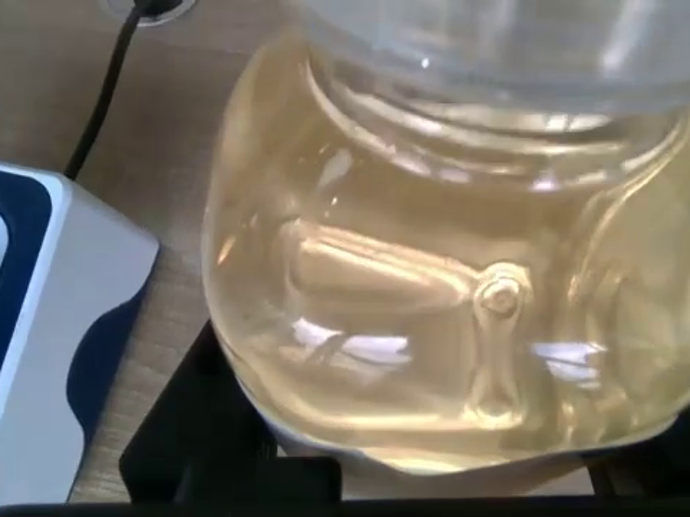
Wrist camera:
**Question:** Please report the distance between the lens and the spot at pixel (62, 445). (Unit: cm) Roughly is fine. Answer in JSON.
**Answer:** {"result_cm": 17}

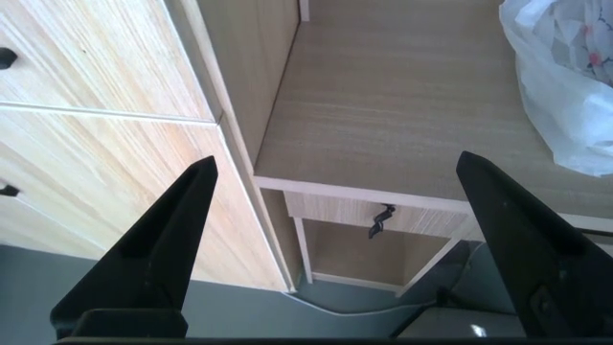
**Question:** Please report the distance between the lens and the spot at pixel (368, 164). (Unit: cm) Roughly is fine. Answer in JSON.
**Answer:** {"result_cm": 39}

